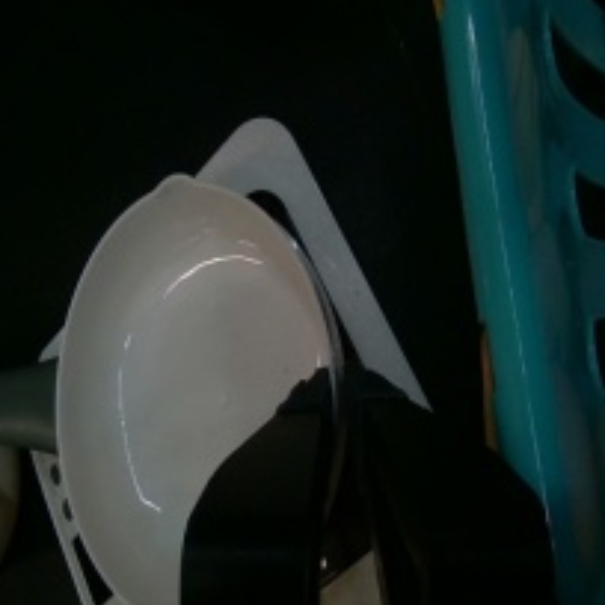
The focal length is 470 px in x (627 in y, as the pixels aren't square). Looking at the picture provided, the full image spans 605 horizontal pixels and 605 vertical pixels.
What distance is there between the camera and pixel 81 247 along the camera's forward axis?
0.859ft

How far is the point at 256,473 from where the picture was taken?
0.282 ft

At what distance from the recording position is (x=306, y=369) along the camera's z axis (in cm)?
16.5

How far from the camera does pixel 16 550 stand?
0.269m

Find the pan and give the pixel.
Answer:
[191, 398]
